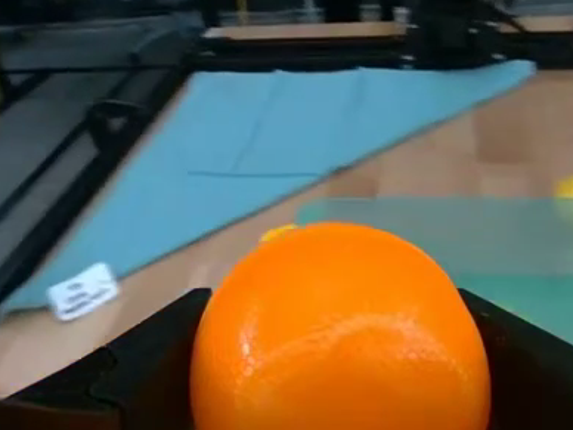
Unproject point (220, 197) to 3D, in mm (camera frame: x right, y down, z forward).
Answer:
(-64, -17, 470)

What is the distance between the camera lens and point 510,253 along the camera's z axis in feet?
1.150

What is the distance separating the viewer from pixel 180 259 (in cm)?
41.3

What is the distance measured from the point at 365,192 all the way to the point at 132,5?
2.928m

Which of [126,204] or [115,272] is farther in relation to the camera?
[126,204]

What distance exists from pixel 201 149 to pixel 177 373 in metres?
0.475

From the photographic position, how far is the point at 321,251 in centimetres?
8.2

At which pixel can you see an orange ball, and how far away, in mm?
(338, 356), 69 mm

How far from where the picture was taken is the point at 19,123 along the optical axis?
2.514 metres

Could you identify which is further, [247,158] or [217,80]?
[217,80]

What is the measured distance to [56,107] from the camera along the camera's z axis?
2595mm

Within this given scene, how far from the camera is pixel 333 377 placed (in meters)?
0.069

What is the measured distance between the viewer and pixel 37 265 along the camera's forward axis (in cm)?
42.4

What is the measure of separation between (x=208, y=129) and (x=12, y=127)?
235.5 cm

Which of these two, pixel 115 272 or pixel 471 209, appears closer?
pixel 471 209

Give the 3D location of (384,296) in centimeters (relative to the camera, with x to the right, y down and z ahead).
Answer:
(1.5, 1.3, 7.4)

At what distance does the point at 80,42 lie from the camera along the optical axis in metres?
3.352

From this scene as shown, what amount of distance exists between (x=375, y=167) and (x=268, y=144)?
12.3 cm
